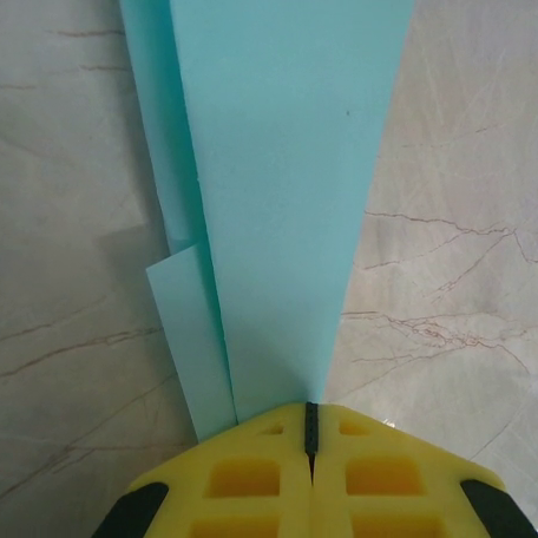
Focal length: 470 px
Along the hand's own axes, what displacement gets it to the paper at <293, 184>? left by 0.3cm / up by 4.8cm / forward by 1.1cm
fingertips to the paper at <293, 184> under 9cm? yes
